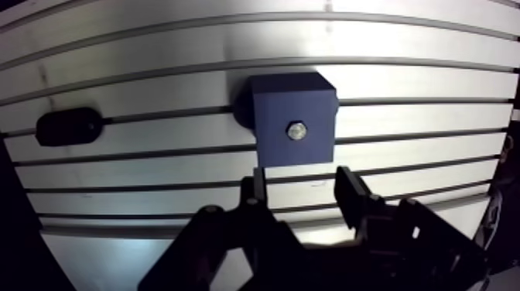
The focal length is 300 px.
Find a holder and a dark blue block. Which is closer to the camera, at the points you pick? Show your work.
Holder: at (68, 126), depth ~ 32.0 cm
Dark blue block: at (290, 97), depth ~ 25.4 cm
Compare the depths: 25.4 < 32.0
Closer to the camera: dark blue block
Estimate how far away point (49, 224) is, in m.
0.414
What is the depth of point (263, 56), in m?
0.305
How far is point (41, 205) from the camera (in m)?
0.395
